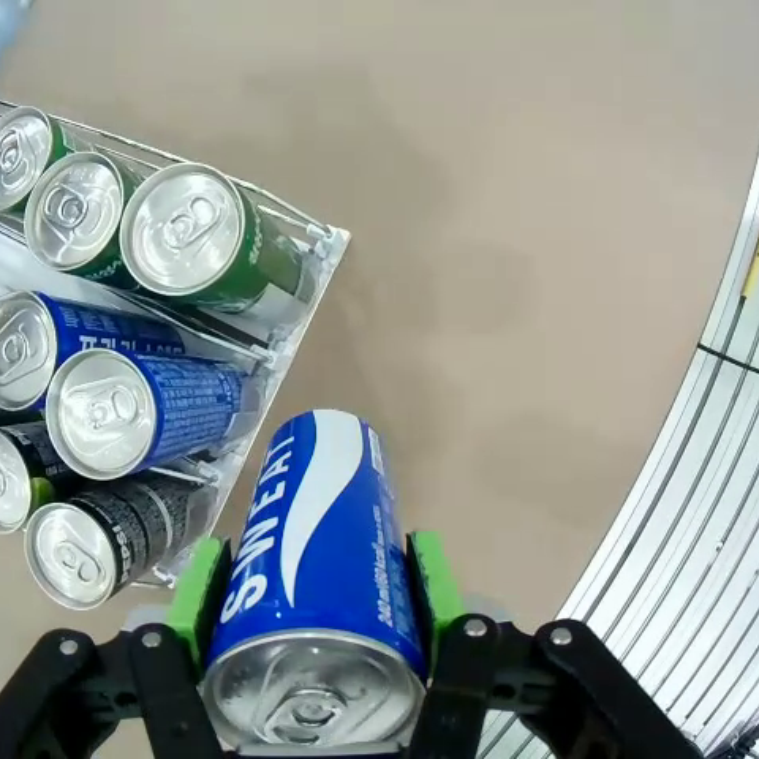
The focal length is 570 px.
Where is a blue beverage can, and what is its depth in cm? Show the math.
Pixel: (125, 415)
Edges: (147, 467), (158, 356)
Span in pixels = √((158 − 147)² + (467 − 356)²) = 112 px
Real span ≈ 4.5 cm
Depth = focal length × real span ÷ span in pixels = 570 × 4.5 ÷ 112 = 22.9 cm
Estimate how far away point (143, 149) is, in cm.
36.1
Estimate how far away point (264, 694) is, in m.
0.104
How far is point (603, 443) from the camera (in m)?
0.313
